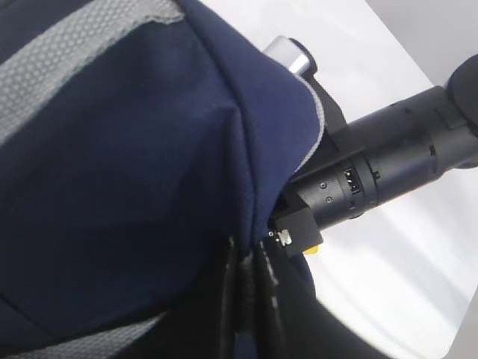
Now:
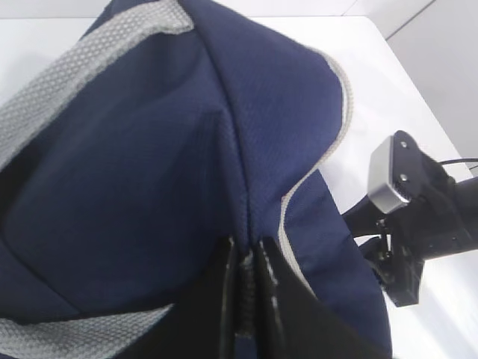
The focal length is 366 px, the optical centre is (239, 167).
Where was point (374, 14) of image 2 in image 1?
out of view
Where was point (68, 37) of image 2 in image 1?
out of view
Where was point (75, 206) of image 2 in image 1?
out of view
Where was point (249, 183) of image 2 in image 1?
moved
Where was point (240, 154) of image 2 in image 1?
moved
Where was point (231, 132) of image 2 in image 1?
moved
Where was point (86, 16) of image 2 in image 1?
out of view
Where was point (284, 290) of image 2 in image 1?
on the gripper
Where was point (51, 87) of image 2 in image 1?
moved
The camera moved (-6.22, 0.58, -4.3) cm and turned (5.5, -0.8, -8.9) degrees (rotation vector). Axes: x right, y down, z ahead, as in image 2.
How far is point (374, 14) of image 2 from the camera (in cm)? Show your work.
Same point in image 1: out of view, so can't triangulate
Depth ~ 80.3 cm
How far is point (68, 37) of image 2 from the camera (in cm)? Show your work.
Same point in image 1: out of view, so can't triangulate
Depth ~ 41.4 cm
